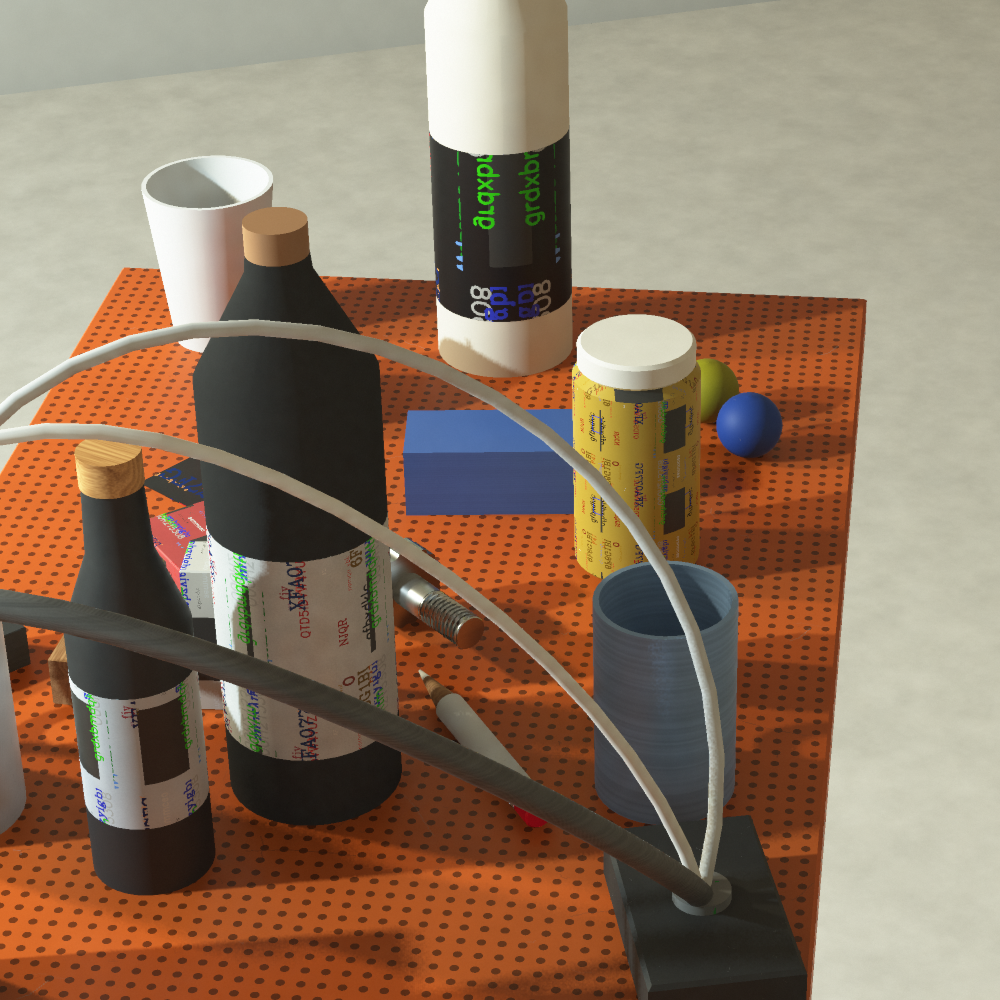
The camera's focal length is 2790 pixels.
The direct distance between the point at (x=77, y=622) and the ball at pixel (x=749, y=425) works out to 2.2 ft.
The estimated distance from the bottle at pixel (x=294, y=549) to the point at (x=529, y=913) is 0.7 ft.
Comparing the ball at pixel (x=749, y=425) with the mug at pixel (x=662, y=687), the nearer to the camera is the mug.
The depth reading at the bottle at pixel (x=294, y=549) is 4.3 ft.
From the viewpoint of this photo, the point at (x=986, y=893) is 8.0 ft away.
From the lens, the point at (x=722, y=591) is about 4.5 ft away.
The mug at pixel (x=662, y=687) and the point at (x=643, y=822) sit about 0.3 ft from each other.
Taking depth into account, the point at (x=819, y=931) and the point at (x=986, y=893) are 0.5 ft apart.
